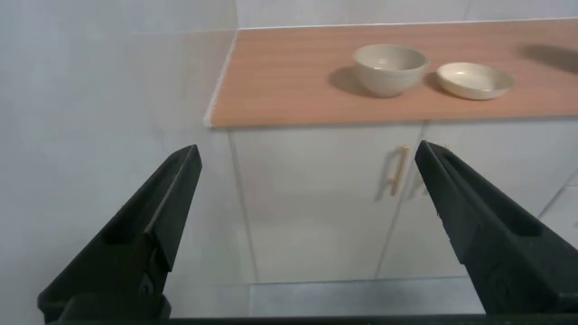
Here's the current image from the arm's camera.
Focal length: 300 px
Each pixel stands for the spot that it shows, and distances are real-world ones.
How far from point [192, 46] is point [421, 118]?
40.8 cm

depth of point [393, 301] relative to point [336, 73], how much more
35.6 cm

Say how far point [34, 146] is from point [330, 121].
43.2 cm

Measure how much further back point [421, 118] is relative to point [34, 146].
37.3 cm

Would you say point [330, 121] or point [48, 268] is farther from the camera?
point [330, 121]

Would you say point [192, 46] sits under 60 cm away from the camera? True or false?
true

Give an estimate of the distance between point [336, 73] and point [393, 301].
81.9 cm

